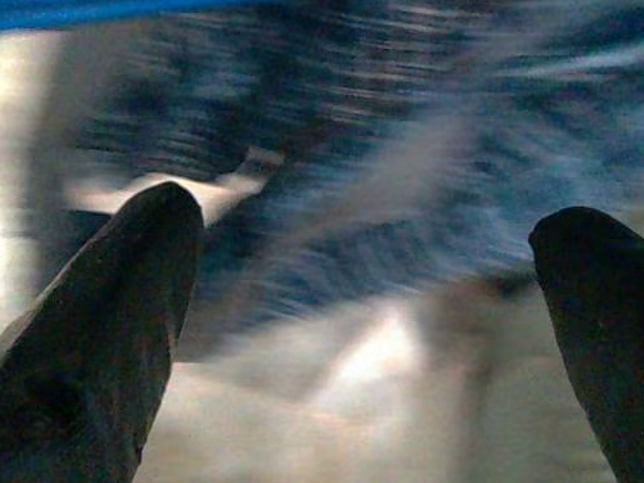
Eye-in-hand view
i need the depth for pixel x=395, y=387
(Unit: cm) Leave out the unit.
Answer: 93.9
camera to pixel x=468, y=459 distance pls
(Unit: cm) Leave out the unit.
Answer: 86.4
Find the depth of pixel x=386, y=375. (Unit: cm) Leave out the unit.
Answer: 94.0
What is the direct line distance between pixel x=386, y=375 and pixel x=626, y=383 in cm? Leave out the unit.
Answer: 89.4
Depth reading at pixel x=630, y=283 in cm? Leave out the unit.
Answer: 7.7
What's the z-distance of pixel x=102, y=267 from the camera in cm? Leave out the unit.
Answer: 7.1
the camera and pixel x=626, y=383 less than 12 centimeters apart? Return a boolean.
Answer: true
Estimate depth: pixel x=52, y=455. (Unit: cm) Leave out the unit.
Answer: 6.1
